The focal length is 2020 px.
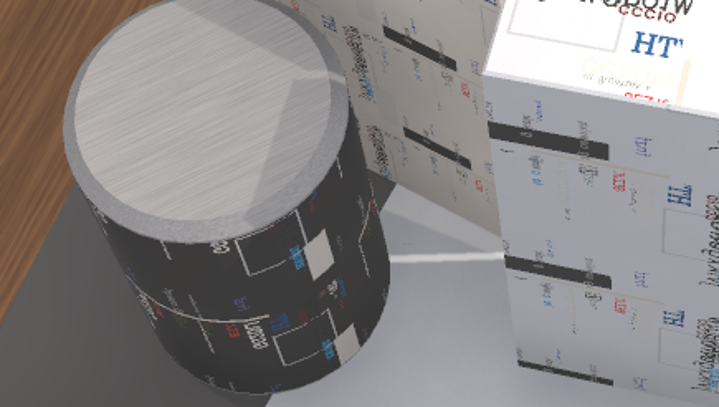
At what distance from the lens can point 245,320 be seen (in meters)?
0.54

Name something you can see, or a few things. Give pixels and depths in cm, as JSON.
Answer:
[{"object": "can", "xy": [232, 187], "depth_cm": 50.3}, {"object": "box", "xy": [704, 177], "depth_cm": 45.6}]

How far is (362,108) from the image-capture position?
0.59 meters

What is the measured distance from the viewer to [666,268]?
1.652 ft

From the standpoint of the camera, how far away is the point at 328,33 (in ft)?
1.83

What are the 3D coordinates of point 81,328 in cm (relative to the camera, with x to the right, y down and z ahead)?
(-8.4, 3.8, 61.4)

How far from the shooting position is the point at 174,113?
0.52 metres

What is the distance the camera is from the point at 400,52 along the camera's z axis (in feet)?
1.77

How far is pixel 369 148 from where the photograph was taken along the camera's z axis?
0.61 m

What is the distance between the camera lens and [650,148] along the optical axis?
450 millimetres
